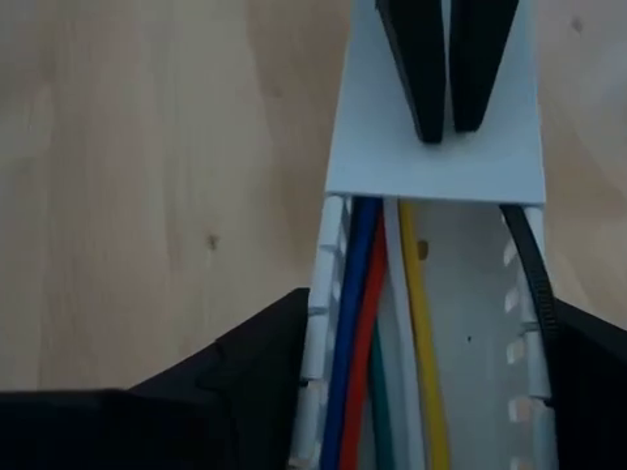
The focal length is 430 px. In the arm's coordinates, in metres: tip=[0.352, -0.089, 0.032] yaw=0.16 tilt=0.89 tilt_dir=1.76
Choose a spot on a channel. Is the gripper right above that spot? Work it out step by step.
Channel: pixel (473, 372)
Where the gripper would land: (413, 331)
Error right in the image: about 0.017 m
Error up in the image: about -0.011 m
Image right, in the arm's axes = (cos(yaw), sin(yaw)) = (cos(0.16), sin(0.16)) = (0.987, 0.159)
Image up, in the arm's axes = (-sin(yaw), cos(yaw)) = (-0.159, 0.987)
Move = error right * image right + error up * image up = 0.017 * (0.987, 0.159) + (-0.011) * (-0.159, 0.987) = (0.019, -0.008) m
New position = tip + move = (0.352, -0.089) + (0.019, -0.008) = (0.371, -0.097) m
Distance to move = sqrt(0.019^2 + (-0.008)^2) = 0.021 m
Lined up (within 0.02 m)? 0.021 >= 0.02, so no
